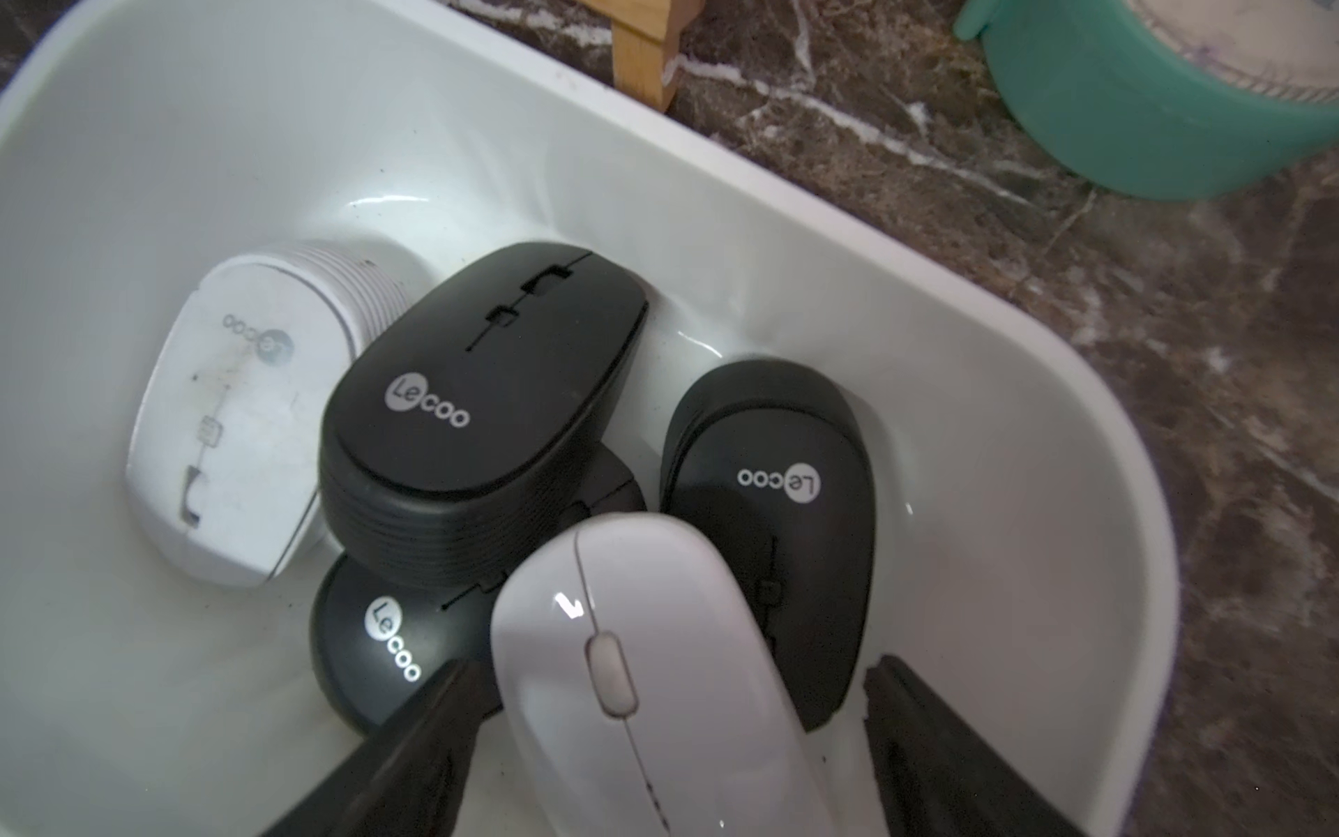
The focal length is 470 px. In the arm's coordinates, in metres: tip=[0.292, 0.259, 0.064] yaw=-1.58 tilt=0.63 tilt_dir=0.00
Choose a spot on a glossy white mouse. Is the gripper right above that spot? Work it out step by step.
Glossy white mouse: pixel (630, 580)
Where the gripper would land: (666, 687)
Gap right in the picture: about -0.008 m
Gap up in the picture: about 0.020 m
Picture right, in the arm's axes = (cos(yaw), sin(yaw)) = (cos(-1.58), sin(-1.58)) = (-0.009, -1.000)
Picture up, in the arm's axes = (-sin(yaw), cos(yaw)) = (1.000, -0.009)
Move = gap right * picture right + gap up * picture up = -0.008 * (-0.009, -1.000) + 0.020 * (1.000, -0.009) = (0.020, 0.008) m
Target = tip + move = (0.292, 0.259) + (0.020, 0.008) = (0.312, 0.267) m
Length of the move = sqrt(0.020^2 + 0.008^2) = 0.022 m
Lined up (within 0.02 m)? 0.022 >= 0.02, so no
